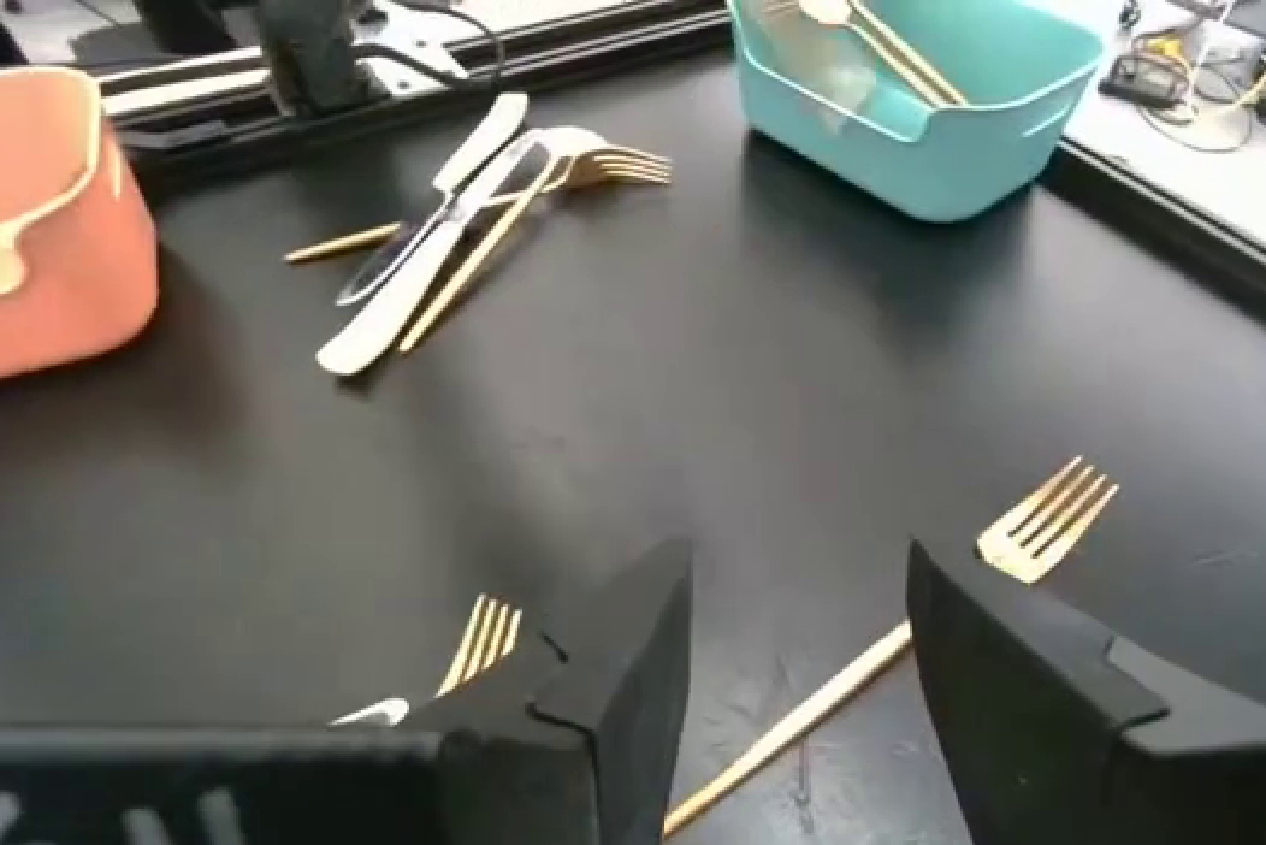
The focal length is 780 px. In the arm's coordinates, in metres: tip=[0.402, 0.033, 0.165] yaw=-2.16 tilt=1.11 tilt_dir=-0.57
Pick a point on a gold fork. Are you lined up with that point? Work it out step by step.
Gold fork: pixel (879, 660)
Spot straight below the gripper: below the picture
Offset right in the picture ≈ 0.036 m
Offset up in the picture ≈ 0.071 m
Picture right, in the arm's axes = (cos(yaw), sin(yaw)) = (cos(-2.16), sin(-2.16)) = (-0.556, -0.831)
Picture up, in the arm's axes = (-sin(yaw), cos(yaw)) = (0.831, -0.556)
Move = offset right × picture right + offset up × picture up = 0.036 × (-0.556, -0.831) + 0.071 × (0.831, -0.556) = (0.039, -0.069) m
Goal = tip + move = (0.402, 0.033) + (0.039, -0.069) = (0.441, -0.036) m
Distance to move = √(0.039² + (-0.069)²) = 0.079 m
Lined up (within 0.02 m)? 0.079 ≥ 0.02, so no
